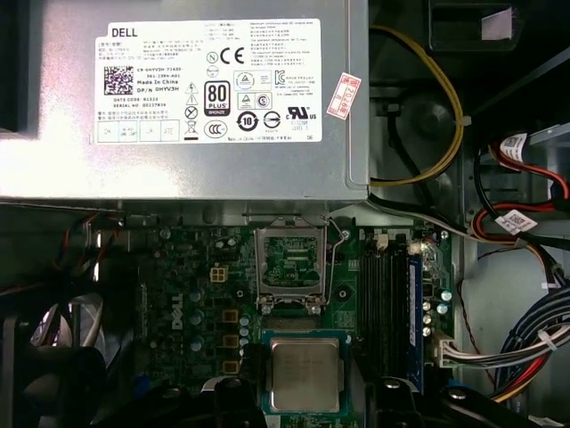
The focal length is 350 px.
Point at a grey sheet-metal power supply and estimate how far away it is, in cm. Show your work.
Position in the image: (54, 161)
Endpoints: (40, 100), (368, 100)
Size in pixels = 368 - 40 = 328 px
Actual size ~ 11.2 cm
Distance from the camera = focal length * actual size / size in pixels = 350 * 11.2 / 328 = 12.0 cm
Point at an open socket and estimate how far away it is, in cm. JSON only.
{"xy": [290, 266], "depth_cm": 26.0}
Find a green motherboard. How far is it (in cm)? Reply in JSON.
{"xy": [197, 295], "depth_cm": 25.9}
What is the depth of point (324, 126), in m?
0.119
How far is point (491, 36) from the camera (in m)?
0.124
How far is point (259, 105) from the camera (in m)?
0.119
